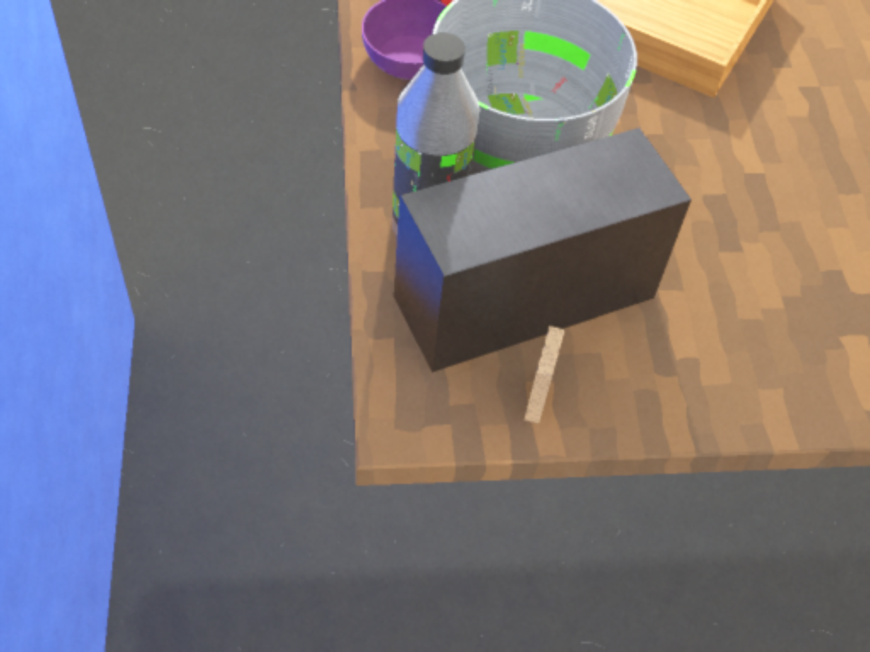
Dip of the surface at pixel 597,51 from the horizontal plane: 84°
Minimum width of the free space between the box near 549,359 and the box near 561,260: 0.032 m
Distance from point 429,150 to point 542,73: 0.242 m
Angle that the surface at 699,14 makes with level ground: 0°
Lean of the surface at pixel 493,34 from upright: 8°
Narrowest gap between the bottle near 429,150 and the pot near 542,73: 0.009 m
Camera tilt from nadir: 35°
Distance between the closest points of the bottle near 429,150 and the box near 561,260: 0.031 m
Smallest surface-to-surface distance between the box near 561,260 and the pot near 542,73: 0.033 m
